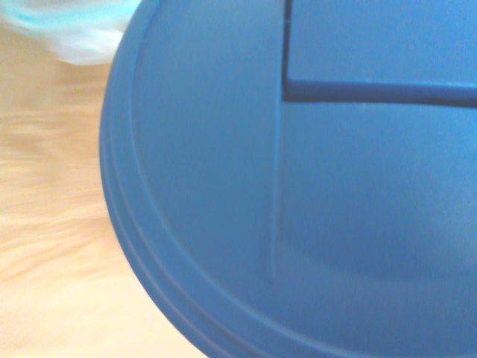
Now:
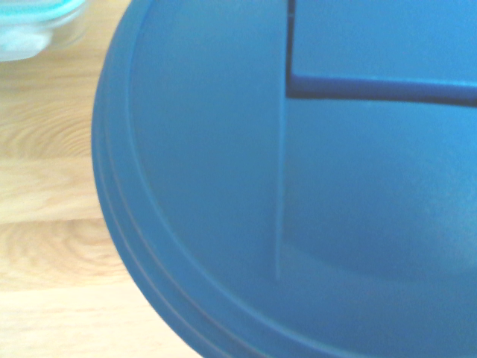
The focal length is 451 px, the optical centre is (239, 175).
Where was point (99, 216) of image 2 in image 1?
hidden
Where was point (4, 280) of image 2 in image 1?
[117, 271]
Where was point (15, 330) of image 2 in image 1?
[130, 317]
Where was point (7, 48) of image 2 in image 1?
[104, 51]
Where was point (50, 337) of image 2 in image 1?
[163, 323]
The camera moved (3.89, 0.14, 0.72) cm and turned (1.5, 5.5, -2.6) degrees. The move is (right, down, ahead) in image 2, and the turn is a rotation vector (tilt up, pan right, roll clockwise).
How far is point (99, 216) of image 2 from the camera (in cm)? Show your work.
Same point in image 1: hidden, so can't triangulate
Depth: about 34.8 cm
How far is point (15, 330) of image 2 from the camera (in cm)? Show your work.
Same point in image 1: (130, 317)
Lens distortion: small
Without the rotation = (130, 317) rotated by (-1.5, -5.5, 2.6) degrees = (75, 328)
Disparity in x = 75 - 15 = 60 px
Pixels from centre = 75 - 239 = -164 px
Depth = (focal length * move right - pixels from centre * move ahead) / disparity = (451 * 3.89 - (-164) * 0.72) / 60 = (1754.39 - (-118.08)) / 60 = 1872.47 / 60 = 31.2 cm
